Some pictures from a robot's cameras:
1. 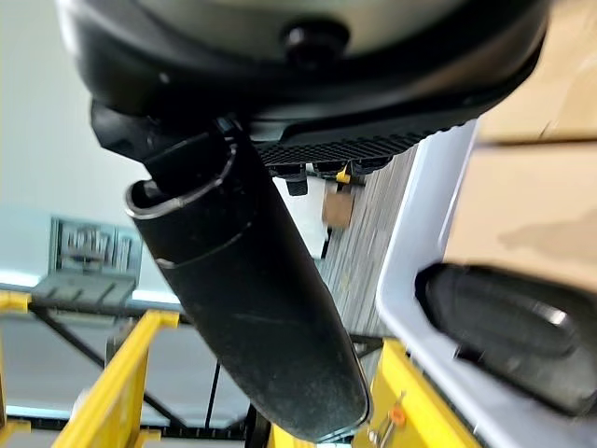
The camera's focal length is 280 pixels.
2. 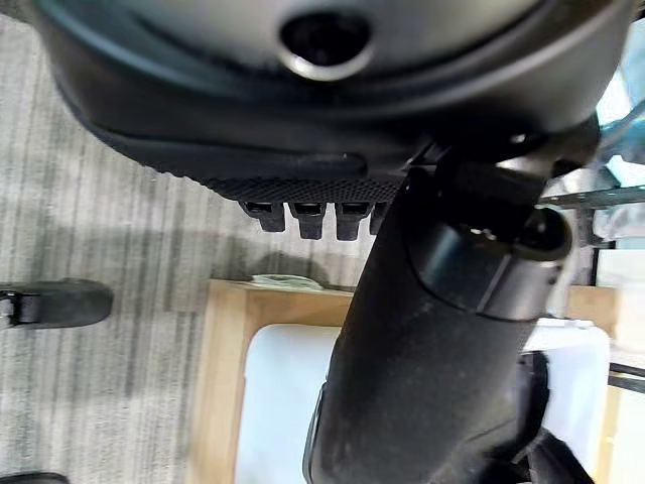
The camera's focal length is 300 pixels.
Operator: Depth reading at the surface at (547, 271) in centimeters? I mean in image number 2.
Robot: 6.3 cm
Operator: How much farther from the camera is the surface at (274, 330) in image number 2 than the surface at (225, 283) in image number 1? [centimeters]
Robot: 34.8 cm
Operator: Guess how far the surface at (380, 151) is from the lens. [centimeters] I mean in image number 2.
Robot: 6.2 cm
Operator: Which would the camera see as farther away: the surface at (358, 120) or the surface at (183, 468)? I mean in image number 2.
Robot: the surface at (183, 468)
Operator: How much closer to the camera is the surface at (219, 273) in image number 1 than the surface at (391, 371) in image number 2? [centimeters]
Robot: 2.1 cm
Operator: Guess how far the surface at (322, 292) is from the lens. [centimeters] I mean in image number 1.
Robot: 7.3 cm
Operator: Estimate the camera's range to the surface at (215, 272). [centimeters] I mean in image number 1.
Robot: 6.1 cm
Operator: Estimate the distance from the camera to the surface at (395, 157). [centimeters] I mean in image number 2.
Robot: 6.4 cm
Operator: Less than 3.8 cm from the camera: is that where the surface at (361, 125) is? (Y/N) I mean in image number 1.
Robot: N
